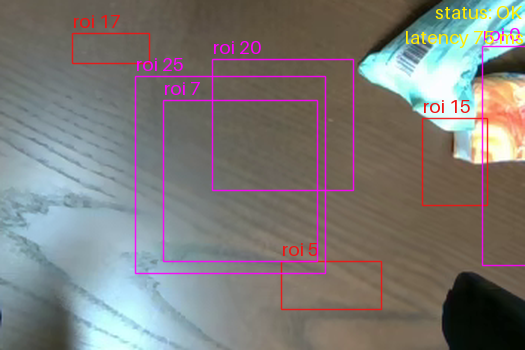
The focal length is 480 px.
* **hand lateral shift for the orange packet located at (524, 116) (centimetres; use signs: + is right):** 18
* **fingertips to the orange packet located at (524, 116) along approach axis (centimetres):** 19
